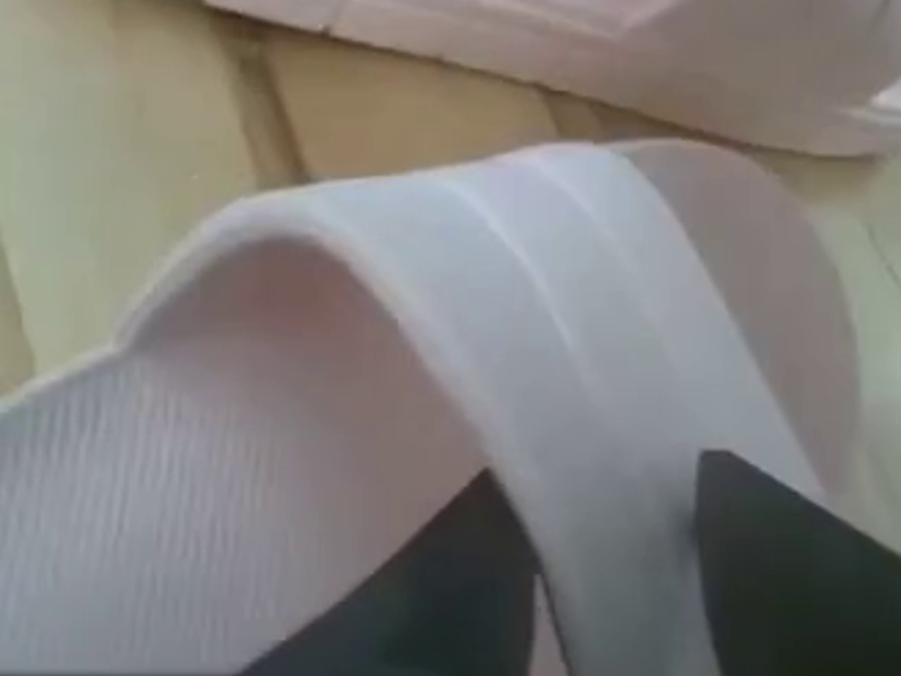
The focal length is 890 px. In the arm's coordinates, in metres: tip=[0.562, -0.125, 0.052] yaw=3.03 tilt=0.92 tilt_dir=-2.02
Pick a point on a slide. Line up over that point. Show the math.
Slide: pixel (578, 377)
Where the gripper would land: (628, 477)
Offset right in the picture ≈ -0.011 m
Offset up in the picture ≈ 0.007 m
Picture right, in the arm's axes = (cos(yaw), sin(yaw)) = (cos(3.03), sin(3.03)) = (-0.994, 0.111)
Picture up, in the arm's axes = (-sin(yaw), cos(yaw)) = (-0.111, -0.994)
Move = offset right × picture right + offset up × picture up = -0.011 × (-0.994, 0.111) + 0.007 × (-0.111, -0.994) = (0.010, -0.008) m
New position = tip + move = (0.562, -0.125) + (0.010, -0.008) = (0.572, -0.133) m
Distance to move = √(0.010² + (-0.008)²) = 0.013 m
Lined up already (within 0.02 m)? 0.013 < 0.02, so yes
